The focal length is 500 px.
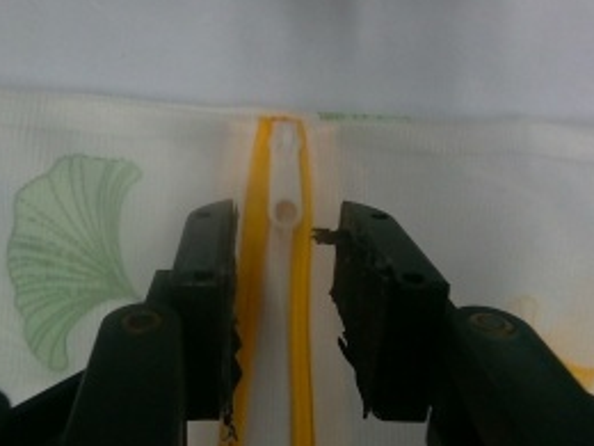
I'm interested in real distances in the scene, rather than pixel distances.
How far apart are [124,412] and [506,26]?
154 mm

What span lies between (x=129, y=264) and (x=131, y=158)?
28 mm

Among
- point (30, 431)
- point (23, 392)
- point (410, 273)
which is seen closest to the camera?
point (30, 431)

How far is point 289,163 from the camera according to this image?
131mm

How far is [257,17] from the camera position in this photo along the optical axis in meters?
0.140

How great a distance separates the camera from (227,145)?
13.5 cm

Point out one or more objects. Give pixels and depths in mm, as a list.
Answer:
- yellow zipper (302, 337): 120 mm

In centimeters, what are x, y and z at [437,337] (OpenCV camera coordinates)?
(2.1, 1.7, 7.7)

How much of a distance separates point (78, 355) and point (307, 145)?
8.4 centimetres

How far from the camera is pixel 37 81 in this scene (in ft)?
0.414

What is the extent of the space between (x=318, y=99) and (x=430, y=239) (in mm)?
51

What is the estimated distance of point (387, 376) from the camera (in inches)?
3.12

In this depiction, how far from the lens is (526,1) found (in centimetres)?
15.8

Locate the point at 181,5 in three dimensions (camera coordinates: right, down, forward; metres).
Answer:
(-0.032, -0.061, 0.135)

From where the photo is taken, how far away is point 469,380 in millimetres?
66

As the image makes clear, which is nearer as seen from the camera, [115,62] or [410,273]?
[410,273]

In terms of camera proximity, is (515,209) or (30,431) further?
(515,209)

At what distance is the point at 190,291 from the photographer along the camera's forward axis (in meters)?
0.071
